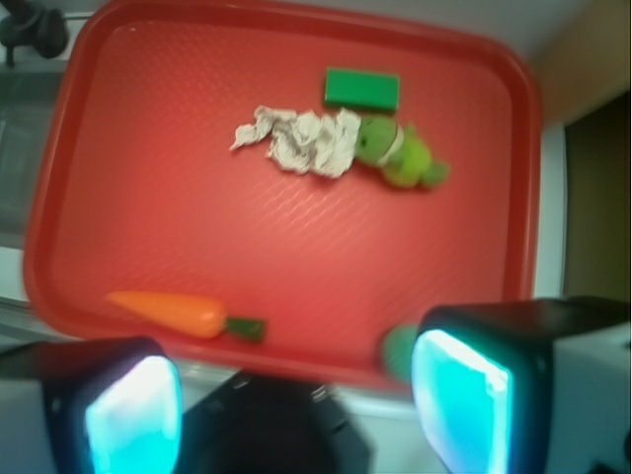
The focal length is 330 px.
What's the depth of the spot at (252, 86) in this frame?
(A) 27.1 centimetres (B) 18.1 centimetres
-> A
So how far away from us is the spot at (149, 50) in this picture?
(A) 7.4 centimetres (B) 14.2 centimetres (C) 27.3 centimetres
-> C
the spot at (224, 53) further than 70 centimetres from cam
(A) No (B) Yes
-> A
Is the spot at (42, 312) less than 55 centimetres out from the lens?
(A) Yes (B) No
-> A
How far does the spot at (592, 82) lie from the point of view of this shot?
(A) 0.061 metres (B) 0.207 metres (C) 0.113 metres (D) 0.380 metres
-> B
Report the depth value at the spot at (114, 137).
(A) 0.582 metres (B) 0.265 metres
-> B
